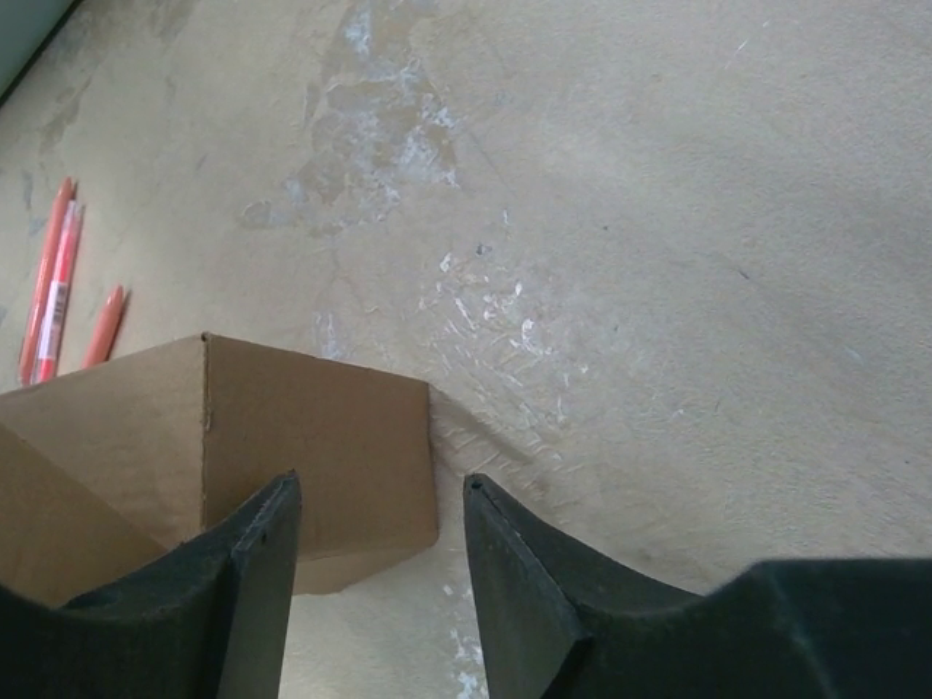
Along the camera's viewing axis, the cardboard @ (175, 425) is 0.147 meters out.
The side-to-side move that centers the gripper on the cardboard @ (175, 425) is 0.047 meters to the left.
